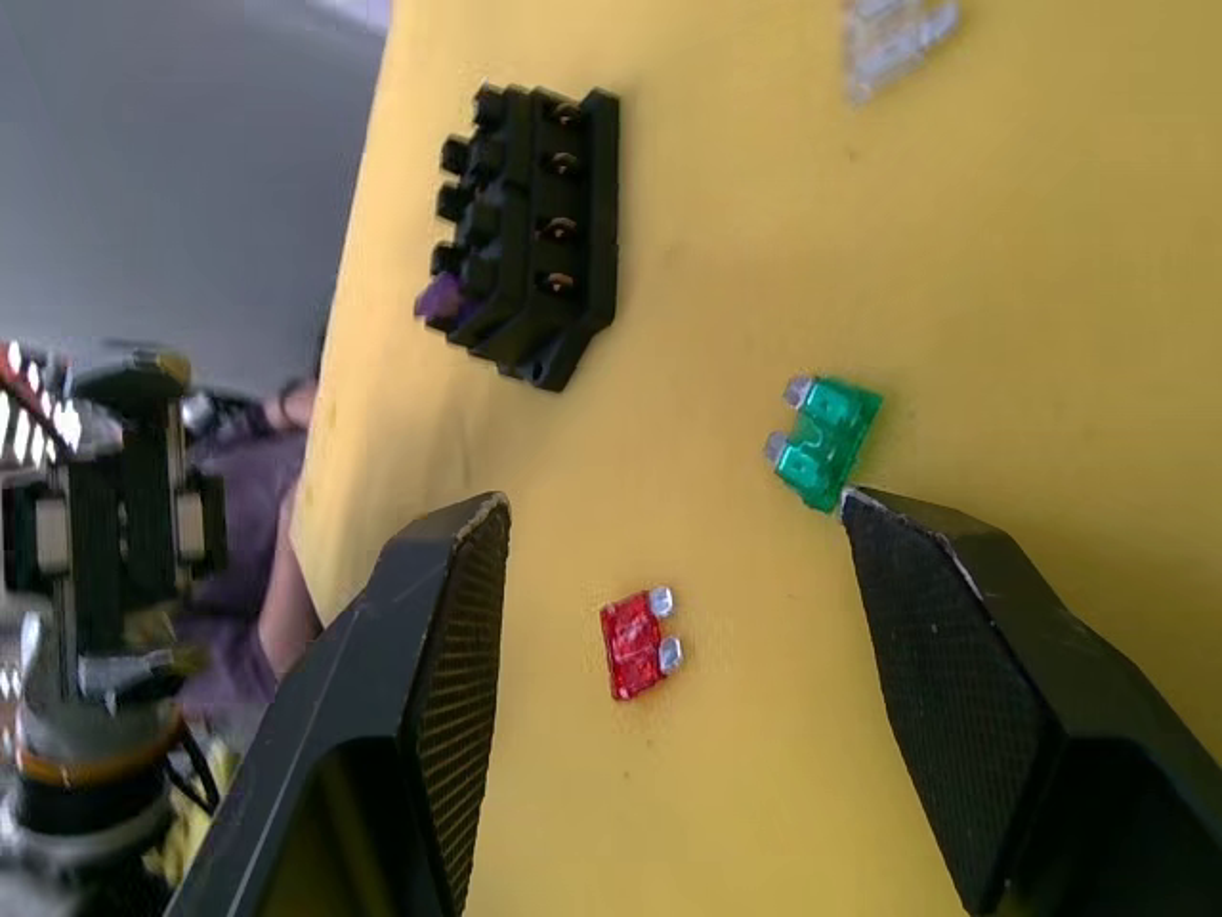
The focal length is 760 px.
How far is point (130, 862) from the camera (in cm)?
32.9
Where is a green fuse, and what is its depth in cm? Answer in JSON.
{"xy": [812, 459], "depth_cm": 11.2}
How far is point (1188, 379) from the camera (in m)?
0.077
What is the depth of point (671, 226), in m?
0.170
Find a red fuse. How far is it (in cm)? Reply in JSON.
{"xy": [642, 658], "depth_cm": 14.5}
